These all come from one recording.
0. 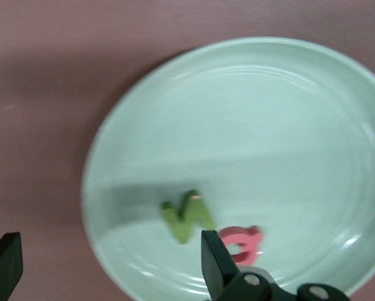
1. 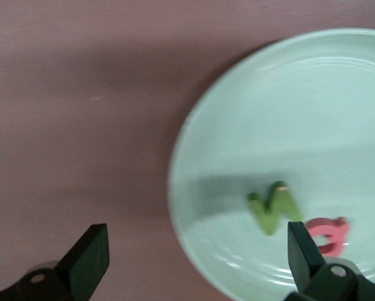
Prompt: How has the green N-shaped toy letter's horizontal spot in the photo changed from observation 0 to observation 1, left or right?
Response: Right

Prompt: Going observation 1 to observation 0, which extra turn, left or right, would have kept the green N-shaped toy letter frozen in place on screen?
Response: Left

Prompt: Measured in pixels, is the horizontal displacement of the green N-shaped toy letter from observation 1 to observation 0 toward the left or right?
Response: Left

